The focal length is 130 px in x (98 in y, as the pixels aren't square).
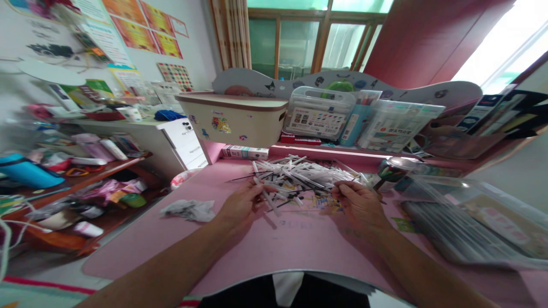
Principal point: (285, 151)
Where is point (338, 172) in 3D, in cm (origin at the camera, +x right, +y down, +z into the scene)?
(17.6, 9.0, 43.8)

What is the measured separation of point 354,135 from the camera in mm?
375

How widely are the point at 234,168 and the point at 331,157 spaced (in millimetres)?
375

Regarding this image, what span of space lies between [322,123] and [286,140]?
4.57 inches

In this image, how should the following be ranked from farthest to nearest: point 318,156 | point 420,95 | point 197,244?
point 318,156
point 420,95
point 197,244

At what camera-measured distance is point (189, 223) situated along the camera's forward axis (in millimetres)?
277

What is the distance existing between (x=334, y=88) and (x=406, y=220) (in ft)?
1.577

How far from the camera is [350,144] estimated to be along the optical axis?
39.3 cm

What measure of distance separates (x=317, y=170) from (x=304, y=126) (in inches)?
7.92

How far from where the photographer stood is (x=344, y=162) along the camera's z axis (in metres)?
0.555

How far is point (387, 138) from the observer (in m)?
0.333

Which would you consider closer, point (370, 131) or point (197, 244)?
point (197, 244)

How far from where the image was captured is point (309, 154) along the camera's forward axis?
21.19 inches

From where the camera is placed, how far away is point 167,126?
0.754 metres

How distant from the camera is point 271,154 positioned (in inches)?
21.39

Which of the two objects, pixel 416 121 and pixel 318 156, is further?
pixel 318 156

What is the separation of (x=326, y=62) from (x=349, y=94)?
3.500 meters

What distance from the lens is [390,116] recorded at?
0.303 meters

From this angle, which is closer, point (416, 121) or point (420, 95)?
point (416, 121)

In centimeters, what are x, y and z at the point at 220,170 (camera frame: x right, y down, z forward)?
(-22.0, 8.5, 45.5)

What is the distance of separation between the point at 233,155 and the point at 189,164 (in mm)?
701

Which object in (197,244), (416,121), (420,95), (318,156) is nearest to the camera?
(197,244)

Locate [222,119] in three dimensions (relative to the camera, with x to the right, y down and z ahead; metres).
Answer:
(-0.133, -0.093, 0.284)
